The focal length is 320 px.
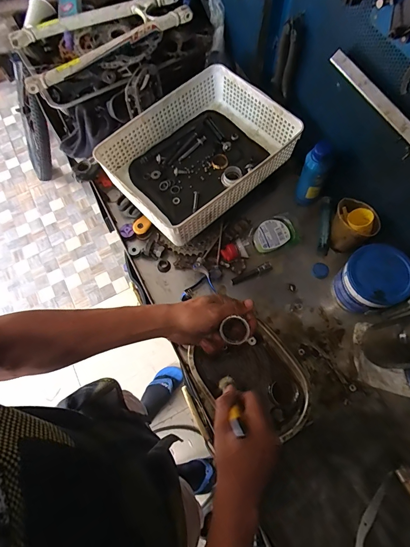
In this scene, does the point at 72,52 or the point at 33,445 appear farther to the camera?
the point at 72,52

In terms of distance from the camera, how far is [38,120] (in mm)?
1402

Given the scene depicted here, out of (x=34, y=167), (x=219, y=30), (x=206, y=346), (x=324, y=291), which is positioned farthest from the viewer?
(x=34, y=167)

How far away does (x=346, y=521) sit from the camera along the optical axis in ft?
1.596

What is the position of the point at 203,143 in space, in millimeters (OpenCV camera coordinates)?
(-3, -273, 671)

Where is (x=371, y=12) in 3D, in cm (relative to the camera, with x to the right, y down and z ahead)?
(20.7, -32.4, 39.6)

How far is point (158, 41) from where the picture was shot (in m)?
0.691

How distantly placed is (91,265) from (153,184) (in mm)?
1035

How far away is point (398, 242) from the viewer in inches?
21.43

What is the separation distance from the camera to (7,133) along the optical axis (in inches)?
74.05

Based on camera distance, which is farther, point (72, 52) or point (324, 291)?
point (72, 52)

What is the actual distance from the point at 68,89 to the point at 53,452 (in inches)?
27.62

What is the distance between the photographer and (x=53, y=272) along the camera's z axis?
156.4 cm

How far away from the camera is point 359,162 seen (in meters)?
0.534

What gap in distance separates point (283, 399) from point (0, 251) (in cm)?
161.6

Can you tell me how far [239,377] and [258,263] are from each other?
0.218 m

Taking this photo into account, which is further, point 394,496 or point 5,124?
point 5,124

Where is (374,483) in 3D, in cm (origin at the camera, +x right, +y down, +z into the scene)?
(26.1, 32.2, 49.1)

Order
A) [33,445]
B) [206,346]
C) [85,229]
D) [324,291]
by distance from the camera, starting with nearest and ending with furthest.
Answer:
[33,445], [206,346], [324,291], [85,229]

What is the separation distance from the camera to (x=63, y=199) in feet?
5.586

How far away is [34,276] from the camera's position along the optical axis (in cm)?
155.0

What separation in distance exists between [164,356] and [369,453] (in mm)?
1003

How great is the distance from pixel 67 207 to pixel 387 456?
1.677 m
